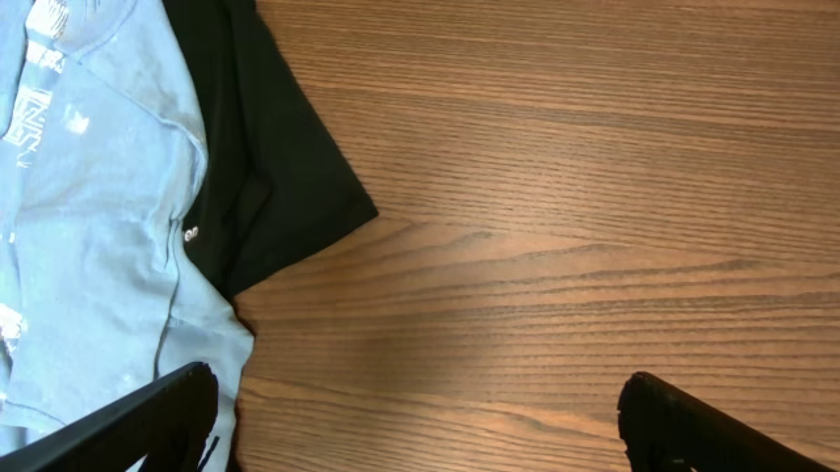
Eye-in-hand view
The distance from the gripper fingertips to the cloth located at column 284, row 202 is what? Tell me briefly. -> 232 mm away.
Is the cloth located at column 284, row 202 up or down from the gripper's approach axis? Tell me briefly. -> Shift down.
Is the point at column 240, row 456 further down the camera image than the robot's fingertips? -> Yes.
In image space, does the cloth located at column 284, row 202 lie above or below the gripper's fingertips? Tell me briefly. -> The cloth located at column 284, row 202 appears above the gripper's fingertips in the image.
